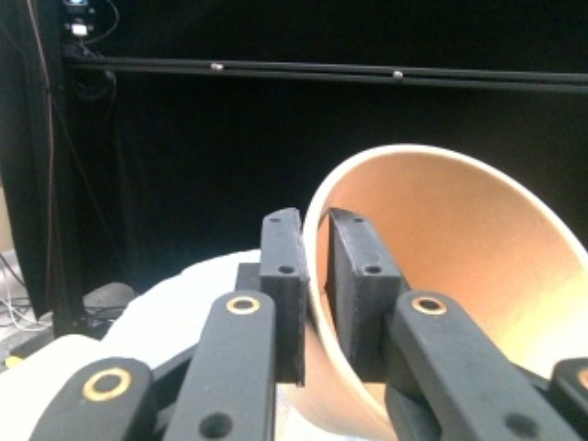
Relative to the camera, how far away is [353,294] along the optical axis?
0.271 ft

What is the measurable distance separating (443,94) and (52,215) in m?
1.274

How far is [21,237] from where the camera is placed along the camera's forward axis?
1307 millimetres

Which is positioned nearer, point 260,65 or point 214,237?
point 260,65

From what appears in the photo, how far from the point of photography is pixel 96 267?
1.509 meters

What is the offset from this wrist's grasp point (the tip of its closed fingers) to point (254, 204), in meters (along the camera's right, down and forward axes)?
(-0.130, -0.057, 1.148)

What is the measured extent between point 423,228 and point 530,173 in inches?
37.23

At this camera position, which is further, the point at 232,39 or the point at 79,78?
the point at 79,78

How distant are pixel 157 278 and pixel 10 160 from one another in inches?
24.78

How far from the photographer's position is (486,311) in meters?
0.174

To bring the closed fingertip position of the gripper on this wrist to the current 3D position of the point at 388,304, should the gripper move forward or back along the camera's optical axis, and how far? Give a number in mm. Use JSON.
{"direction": "back", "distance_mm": 32}

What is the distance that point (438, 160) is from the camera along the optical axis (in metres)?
0.168

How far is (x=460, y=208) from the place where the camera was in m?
0.176

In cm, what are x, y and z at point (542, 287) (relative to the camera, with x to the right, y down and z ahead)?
(9.1, 2.5, 15.1)

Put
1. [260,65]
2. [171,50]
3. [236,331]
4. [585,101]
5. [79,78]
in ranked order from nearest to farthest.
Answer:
1. [236,331]
2. [585,101]
3. [260,65]
4. [171,50]
5. [79,78]

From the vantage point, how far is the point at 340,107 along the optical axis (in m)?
1.078

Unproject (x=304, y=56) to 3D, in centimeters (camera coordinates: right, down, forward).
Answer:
(2.6, -44.3, 107.4)

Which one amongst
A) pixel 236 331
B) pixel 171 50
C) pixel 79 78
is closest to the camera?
pixel 236 331

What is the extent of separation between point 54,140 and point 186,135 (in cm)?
43.9

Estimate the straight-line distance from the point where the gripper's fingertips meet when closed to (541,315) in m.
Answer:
0.095

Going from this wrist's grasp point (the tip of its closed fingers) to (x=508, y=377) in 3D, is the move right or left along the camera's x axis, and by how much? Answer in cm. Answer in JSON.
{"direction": "right", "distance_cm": 2.6}

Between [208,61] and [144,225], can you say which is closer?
[208,61]

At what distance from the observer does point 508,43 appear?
0.921 m

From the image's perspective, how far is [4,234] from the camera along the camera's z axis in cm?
149.0

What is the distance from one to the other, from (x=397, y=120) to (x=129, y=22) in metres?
0.889

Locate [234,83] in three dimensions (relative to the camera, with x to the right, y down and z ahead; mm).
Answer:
(-177, -403, 1164)

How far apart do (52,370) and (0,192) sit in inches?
49.07
